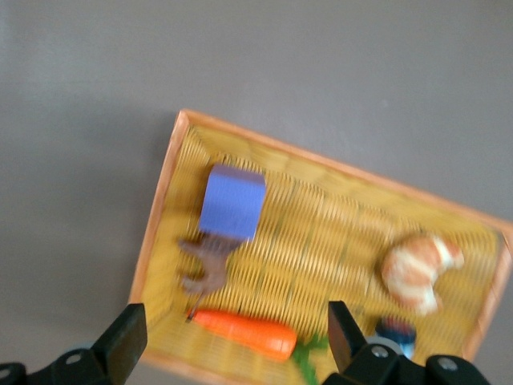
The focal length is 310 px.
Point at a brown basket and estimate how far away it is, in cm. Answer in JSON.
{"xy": [333, 216], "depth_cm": 38.9}
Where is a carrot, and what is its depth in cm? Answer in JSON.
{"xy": [268, 337], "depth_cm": 38.4}
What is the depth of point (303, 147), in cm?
38.1
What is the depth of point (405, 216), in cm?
37.3
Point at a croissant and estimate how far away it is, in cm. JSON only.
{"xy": [412, 266], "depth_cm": 35.8}
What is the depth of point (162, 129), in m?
0.38
